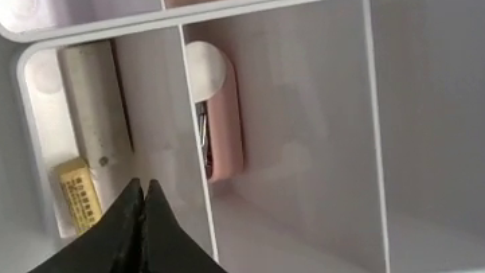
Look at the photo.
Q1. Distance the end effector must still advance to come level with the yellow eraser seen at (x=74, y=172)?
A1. 0.05 meters

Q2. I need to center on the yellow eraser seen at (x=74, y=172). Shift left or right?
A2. left

